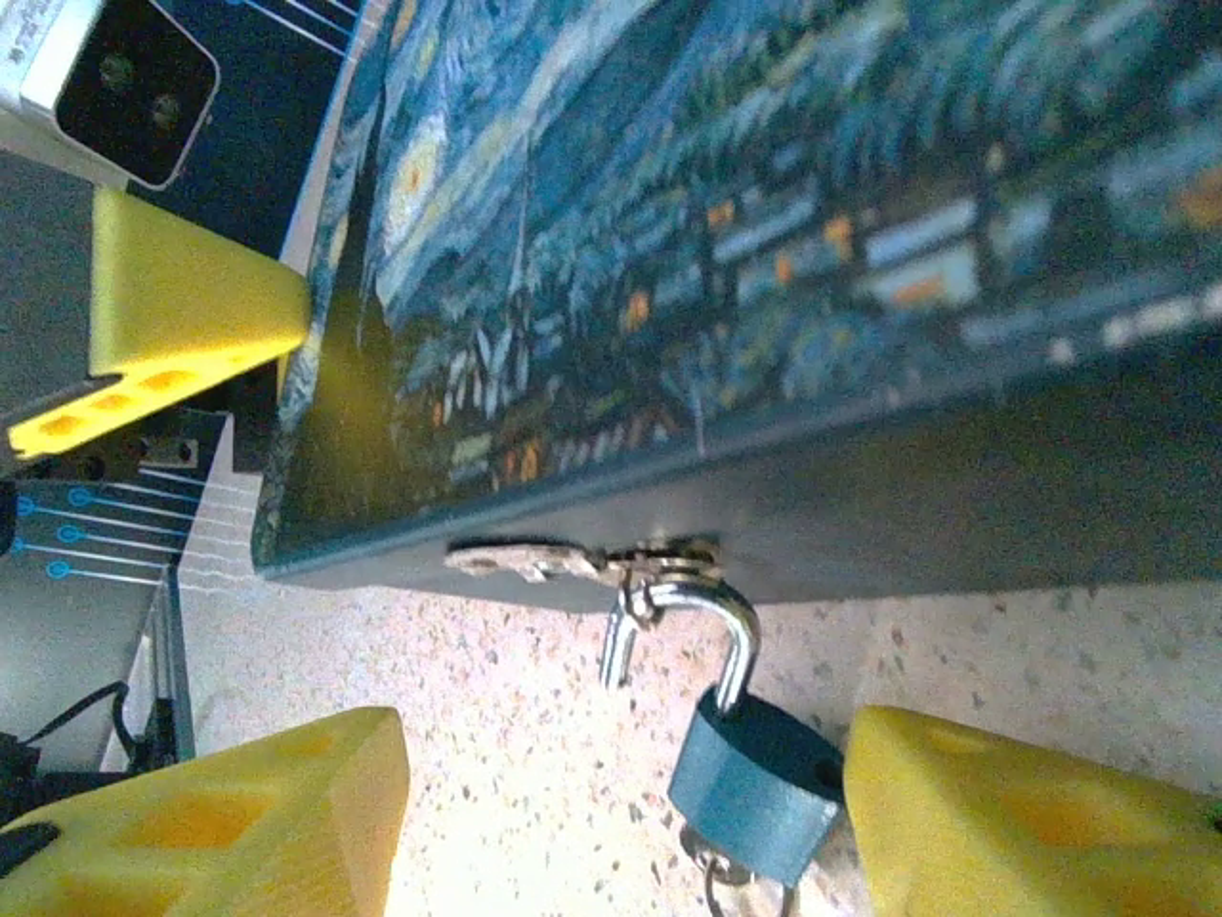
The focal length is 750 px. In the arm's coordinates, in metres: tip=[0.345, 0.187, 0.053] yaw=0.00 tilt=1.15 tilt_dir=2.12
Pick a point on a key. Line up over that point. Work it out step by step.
Key: at (713, 885)
Going straight down, the gripper lands at: (738, 750)
Offset right in the image ≈ -0.029 m
Offset up in the image ≈ -0.020 m
Image right, in the arm's axes = (cos(yaw), sin(yaw)) = (cos(0.00), sin(0.00)) = (1.000, 0.000)
Image up, in the arm's axes = (-sin(yaw), cos(yaw)) = (0.000, 1.000)
Move = offset right · image right + offset up · image up = -0.029 · (1.000, 0.000) + (-0.020) · (0.000, 1.000) = (-0.029, -0.020) m
Target = tip + move = (0.345, 0.187) + (-0.029, -0.020) = (0.316, 0.167) m
Distance to move = √((-0.029)² + (-0.020)²) = 0.035 m
Lined up already (within 0.02 m)? 0.035 ≥ 0.02, so no
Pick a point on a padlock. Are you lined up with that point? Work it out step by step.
Padlock: at (755, 774)
Going straight down, the gripper lands at: (738, 750)
Offset right in the image ≈ 0.002 m
Offset up in the image ≈ -0.004 m
Image right, in the arm's axes = (cos(yaw), sin(yaw)) = (cos(0.00), sin(0.00)) = (1.000, 0.000)
Image up, in the arm's axes = (-sin(yaw), cos(yaw)) = (0.000, 1.000)
Move = offset right · image right + offset up · image up = 0.002 · (1.000, 0.000) + (-0.004) · (0.000, 1.000) = (0.002, -0.004) m
Target = tip + move = (0.345, 0.187) + (0.002, -0.004) = (0.347, 0.183) m
Distance to move = √(0.002² + (-0.004)²) = 0.004 m
Lined up (within 0.02 m)? 0.004 < 0.02, so yes
